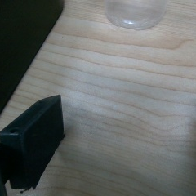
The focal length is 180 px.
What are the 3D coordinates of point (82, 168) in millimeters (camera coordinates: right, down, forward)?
(-8, 37, 93)

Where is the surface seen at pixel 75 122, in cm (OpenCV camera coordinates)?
(-1.3, 1.4, 10.5)

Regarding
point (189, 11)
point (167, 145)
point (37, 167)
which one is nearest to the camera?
point (37, 167)

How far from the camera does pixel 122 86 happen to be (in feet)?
0.37

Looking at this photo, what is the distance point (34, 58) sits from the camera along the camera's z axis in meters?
0.13

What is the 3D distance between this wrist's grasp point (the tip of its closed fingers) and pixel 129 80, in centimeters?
1.8

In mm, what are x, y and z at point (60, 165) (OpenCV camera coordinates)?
(-19, 35, 95)

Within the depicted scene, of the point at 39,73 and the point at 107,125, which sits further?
the point at 39,73

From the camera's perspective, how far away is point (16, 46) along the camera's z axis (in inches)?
4.39

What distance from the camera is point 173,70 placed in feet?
0.38

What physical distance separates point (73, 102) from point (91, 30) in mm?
63

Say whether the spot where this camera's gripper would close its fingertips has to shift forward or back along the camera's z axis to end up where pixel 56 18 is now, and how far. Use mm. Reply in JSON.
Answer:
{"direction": "forward", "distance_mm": 35}

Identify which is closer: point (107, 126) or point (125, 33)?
point (107, 126)

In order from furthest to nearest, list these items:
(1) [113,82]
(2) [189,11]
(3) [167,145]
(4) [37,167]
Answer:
(2) [189,11]
(1) [113,82]
(3) [167,145]
(4) [37,167]

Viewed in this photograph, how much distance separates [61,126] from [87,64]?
0.162 feet

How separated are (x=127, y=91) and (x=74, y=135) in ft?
0.14

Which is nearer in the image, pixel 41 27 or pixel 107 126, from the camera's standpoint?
pixel 107 126

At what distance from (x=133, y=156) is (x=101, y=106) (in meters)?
0.03

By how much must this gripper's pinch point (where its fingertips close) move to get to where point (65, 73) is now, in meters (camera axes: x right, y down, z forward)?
(-0.042, -0.023, 0.012)

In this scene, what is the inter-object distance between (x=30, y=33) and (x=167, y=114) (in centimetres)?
10.1

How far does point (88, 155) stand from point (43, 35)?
0.09m

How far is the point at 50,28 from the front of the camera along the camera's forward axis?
0.14 m

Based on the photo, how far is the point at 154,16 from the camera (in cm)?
13.9

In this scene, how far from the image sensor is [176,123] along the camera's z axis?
98 millimetres

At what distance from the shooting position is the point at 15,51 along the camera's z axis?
0.11 m

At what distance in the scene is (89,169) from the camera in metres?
0.09

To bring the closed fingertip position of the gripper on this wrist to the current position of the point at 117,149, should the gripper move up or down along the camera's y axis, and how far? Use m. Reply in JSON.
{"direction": "down", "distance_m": 0.022}
